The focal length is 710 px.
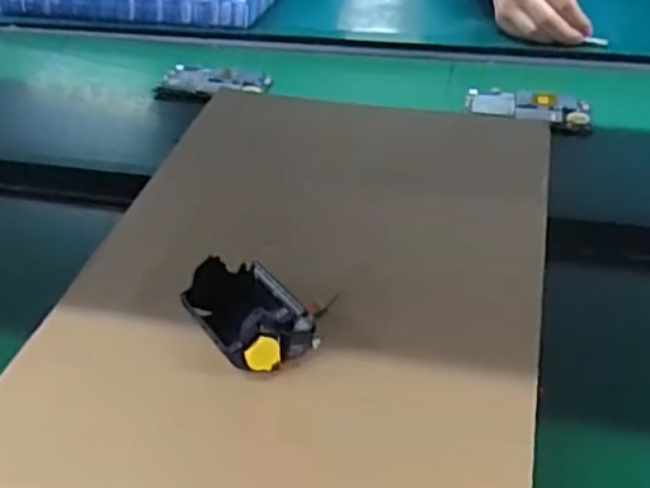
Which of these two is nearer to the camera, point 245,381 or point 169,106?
point 245,381

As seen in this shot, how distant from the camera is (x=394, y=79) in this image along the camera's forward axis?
79.9 centimetres

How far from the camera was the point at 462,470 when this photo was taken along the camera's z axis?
0.36m

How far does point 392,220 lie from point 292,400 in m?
0.17

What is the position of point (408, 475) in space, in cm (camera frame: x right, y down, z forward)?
(4.2, 11.7, 36.4)

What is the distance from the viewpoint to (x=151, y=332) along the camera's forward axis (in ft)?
1.38

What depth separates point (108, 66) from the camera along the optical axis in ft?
2.77

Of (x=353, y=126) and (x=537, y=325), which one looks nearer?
(x=537, y=325)

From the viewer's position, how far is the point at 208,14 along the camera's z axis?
2.915 ft

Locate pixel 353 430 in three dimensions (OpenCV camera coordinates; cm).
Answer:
(1.5, 10.0, 38.4)

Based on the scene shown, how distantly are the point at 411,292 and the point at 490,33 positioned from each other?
545 mm

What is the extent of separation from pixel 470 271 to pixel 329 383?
0.12 meters

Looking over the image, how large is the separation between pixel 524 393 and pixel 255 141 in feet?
0.98

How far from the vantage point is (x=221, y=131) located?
0.59 meters

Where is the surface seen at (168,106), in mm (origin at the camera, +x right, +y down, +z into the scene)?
(-170, -149, 767)

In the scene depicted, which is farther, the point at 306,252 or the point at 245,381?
the point at 306,252

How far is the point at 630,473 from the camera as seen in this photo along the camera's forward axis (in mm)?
402

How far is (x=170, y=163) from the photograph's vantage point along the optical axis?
55.1 centimetres

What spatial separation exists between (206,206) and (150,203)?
0.04 meters

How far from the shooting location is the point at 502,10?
846 millimetres

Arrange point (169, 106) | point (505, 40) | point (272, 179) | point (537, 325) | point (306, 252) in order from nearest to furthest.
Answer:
1. point (537, 325)
2. point (306, 252)
3. point (272, 179)
4. point (169, 106)
5. point (505, 40)

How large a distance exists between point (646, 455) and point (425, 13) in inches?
26.41

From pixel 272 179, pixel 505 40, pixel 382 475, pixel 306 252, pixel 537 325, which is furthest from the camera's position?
pixel 505 40
